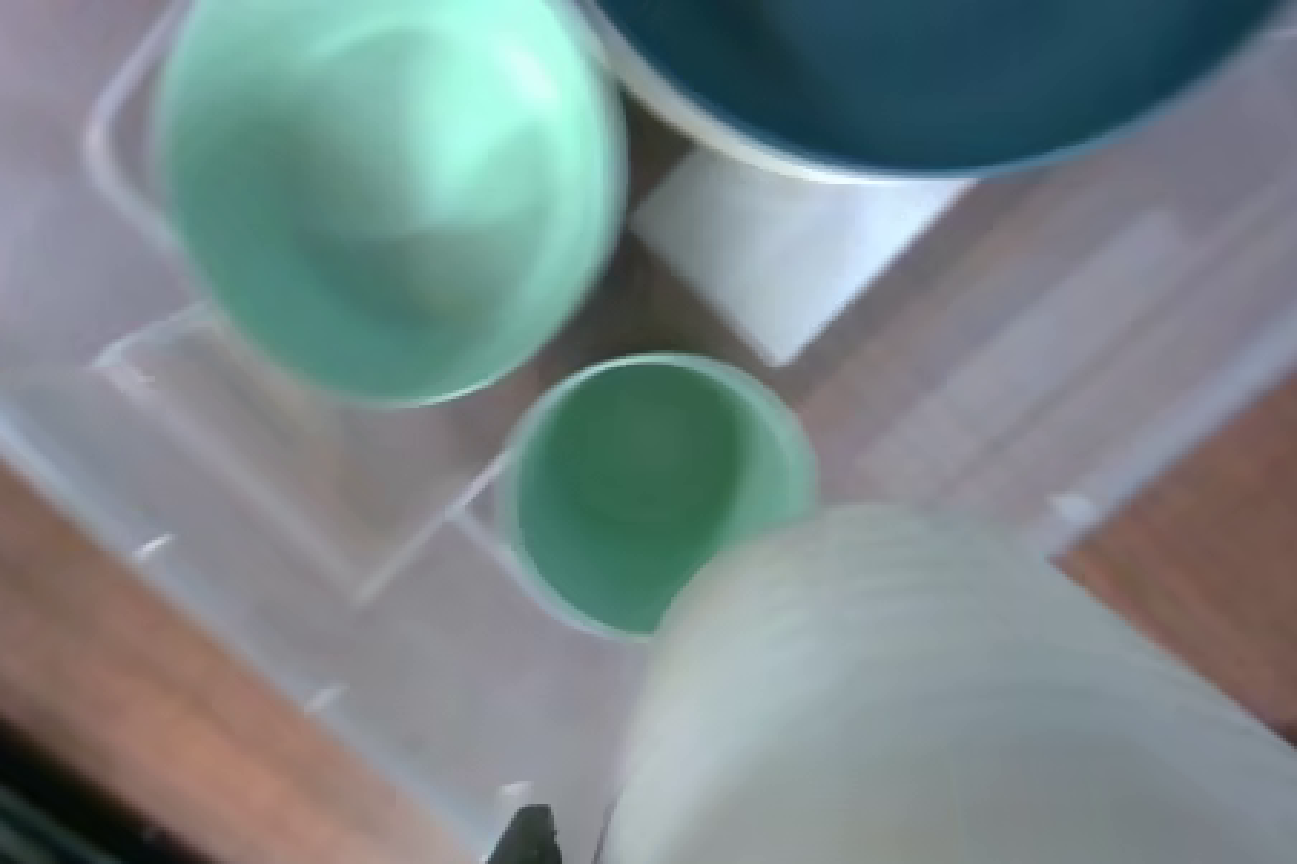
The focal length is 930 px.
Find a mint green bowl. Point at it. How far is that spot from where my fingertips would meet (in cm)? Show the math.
Where the fingertips would meet: pixel (569, 855), depth ≈ 9.5 cm
Mint green bowl: pixel (391, 130), depth ≈ 27.9 cm
Forward = object depth - fingertip depth = 27.9 - 9.5 = 18.4 cm
Right of the fingertips ≈ -5.4 cm
Down from the fingertips ≈ -15.0 cm
Total distance = √(forward² + right² + down²) = √(18.4² + (-5.4)² + (-15.0)²) = 24.3 cm
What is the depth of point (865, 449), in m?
0.327
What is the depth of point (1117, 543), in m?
0.334
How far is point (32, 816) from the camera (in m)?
0.363
